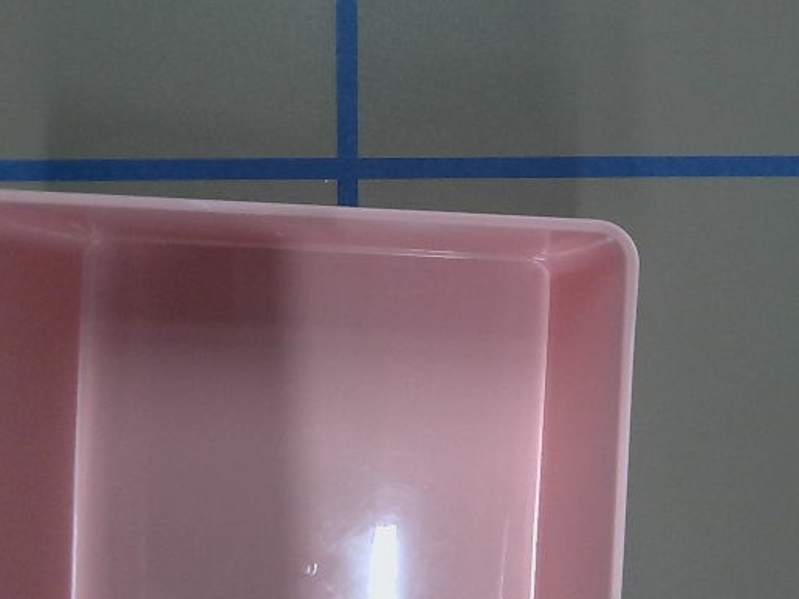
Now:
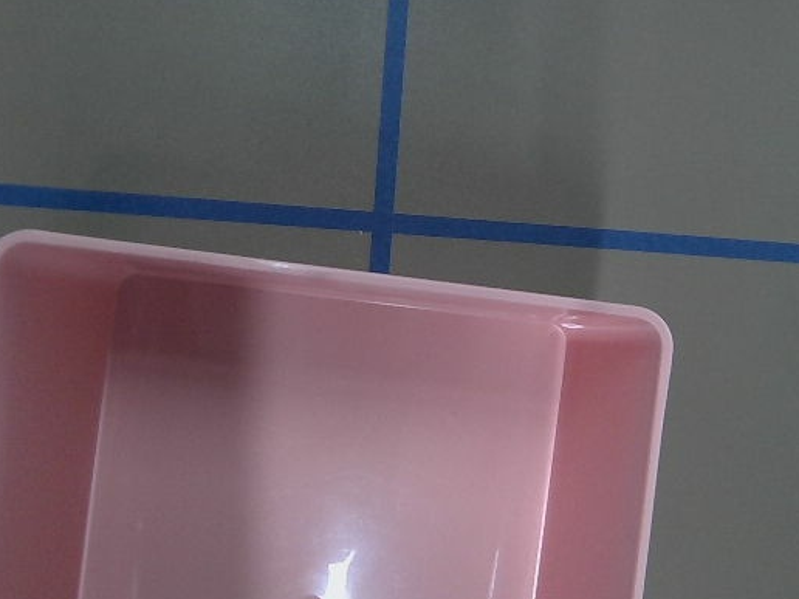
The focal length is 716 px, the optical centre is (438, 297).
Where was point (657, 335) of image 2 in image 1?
[619, 248]
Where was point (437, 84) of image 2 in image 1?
[393, 18]
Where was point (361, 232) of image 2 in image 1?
[326, 181]
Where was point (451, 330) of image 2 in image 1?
[427, 275]
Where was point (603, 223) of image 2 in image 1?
[581, 150]
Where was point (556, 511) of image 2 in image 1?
[551, 457]
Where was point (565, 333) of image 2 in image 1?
[548, 268]
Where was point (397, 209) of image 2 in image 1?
[361, 153]
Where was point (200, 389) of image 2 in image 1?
[175, 353]
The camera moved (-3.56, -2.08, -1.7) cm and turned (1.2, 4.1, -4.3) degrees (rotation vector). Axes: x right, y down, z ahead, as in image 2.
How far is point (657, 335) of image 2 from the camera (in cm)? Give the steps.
Match in image 1: (619, 248)
Lens distortion: small
With the camera's turn undone = (619, 248) rotated by (-1.2, -4.1, 4.3) degrees = (568, 275)
Disparity in x = 568 − 657 = -89 px
Pixels from centre = 568 − 438 = 130 px
Depth = (focal length × move right − pixels from centre × move ahead) ÷ disparity = (716 × (-3.56) − 130 × (-1.7)) ÷ (-89) = (-2548.96 − (-221)) ÷ (-89) = -2327.96 ÷ (-89) = 26.2 cm
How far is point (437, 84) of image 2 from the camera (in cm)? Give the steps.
Match in image 1: (393, 18)
Lens distortion: small
With the camera's turn undone = (393, 18) rotated by (-1.2, -4.1, 4.3) degrees = (362, 29)
Disparity in x = 362 − 437 = -75 px
Pixels from centre = 362 − 438 = -76 px
Depth = (focal length × move right − pixels from centre × move ahead) ÷ disparity = (716 × (-3.56) − (-76) × (-1.7)) ÷ (-75) = (-2548.96 − 129.2) ÷ (-75) = -2678.16 ÷ (-75) = 35.7 cm
